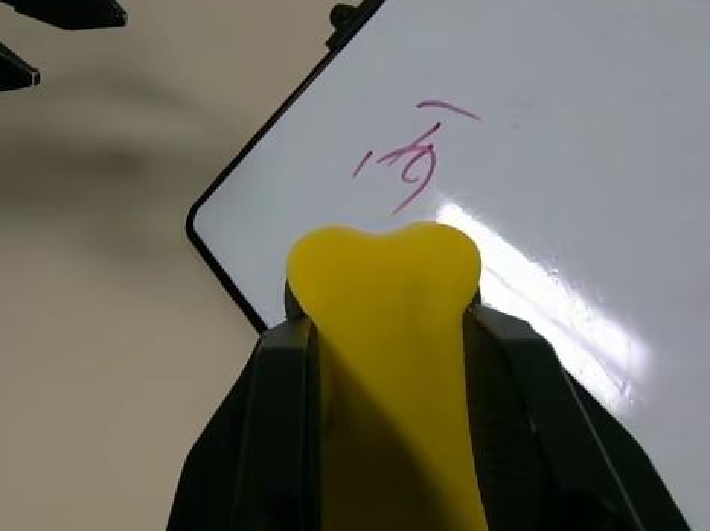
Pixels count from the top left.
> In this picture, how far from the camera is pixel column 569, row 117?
around 208 mm
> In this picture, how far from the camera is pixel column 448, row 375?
around 95 mm
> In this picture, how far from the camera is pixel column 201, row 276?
around 259 mm
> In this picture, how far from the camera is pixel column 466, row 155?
around 220 mm
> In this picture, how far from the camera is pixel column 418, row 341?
around 94 mm
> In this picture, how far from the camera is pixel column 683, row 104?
around 192 mm
